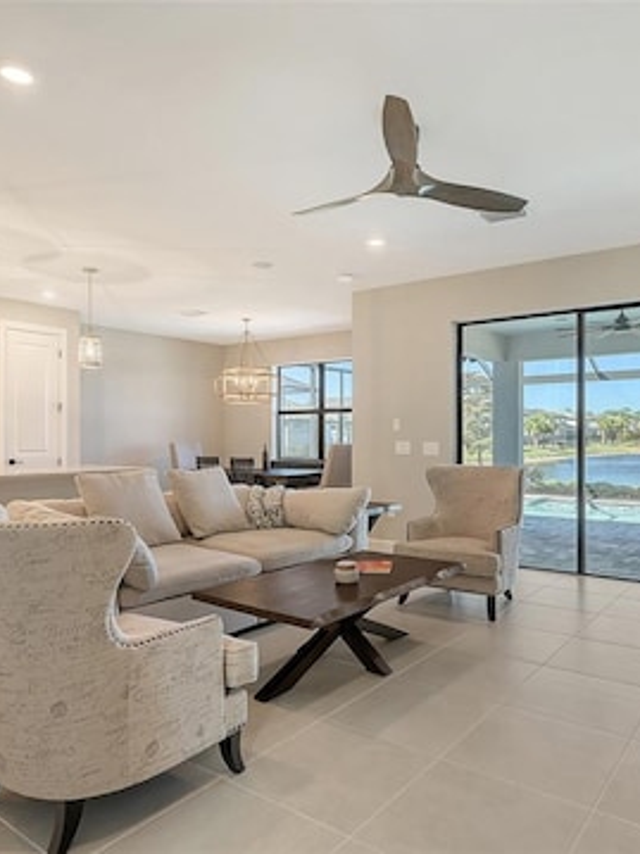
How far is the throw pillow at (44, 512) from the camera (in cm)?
295.1
